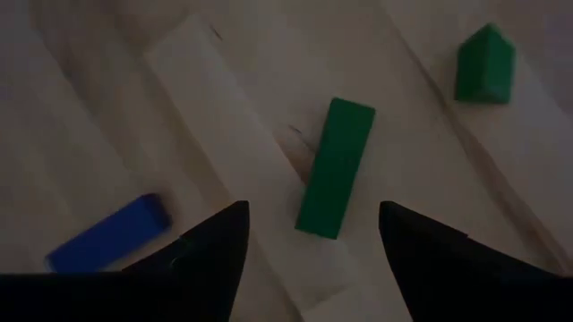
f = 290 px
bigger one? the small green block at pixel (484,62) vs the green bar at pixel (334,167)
The green bar.

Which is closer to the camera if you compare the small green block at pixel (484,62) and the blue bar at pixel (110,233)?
The small green block.

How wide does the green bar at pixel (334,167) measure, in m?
0.023 meters.

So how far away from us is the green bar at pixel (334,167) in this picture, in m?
0.157 meters.

